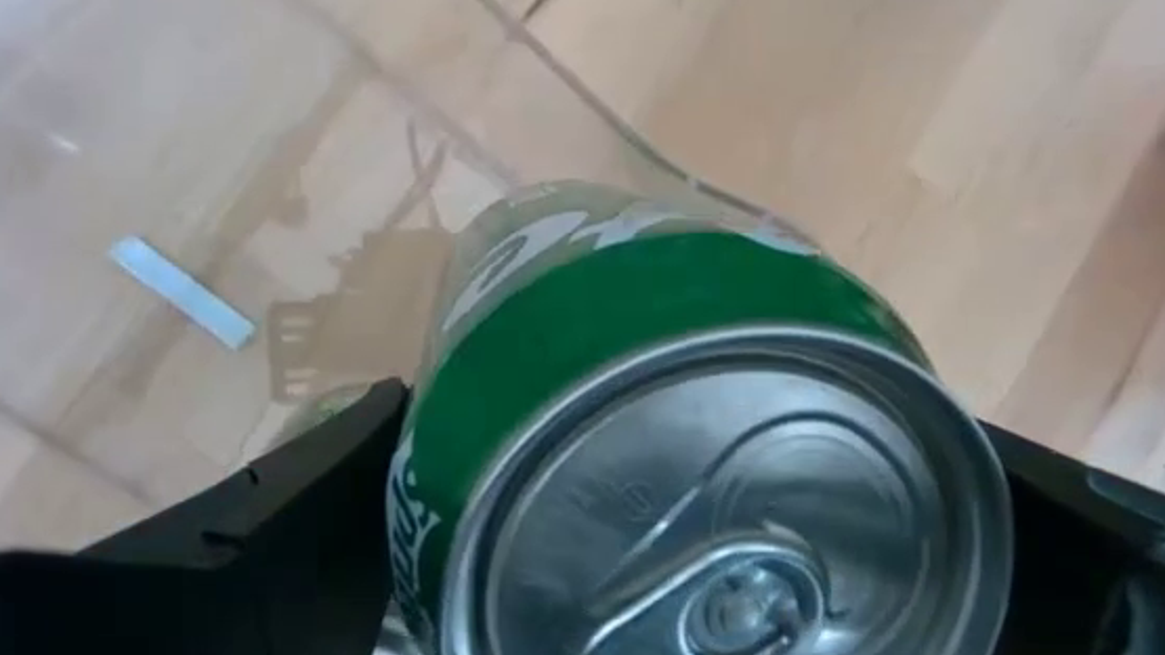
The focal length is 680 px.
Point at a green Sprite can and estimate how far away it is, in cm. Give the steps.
Location: (700, 506)
Edge pixels: (404, 434), (983, 434)
Apparent span = 983 - 404 = 579 px
Physical span ≈ 6.1 cm
Distance from the camera = focal length * physical span / apparent span = 680 * 6.1 / 579 = 7.2 cm
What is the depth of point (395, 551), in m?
0.07
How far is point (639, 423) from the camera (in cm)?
6.5
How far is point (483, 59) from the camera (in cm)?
21.8
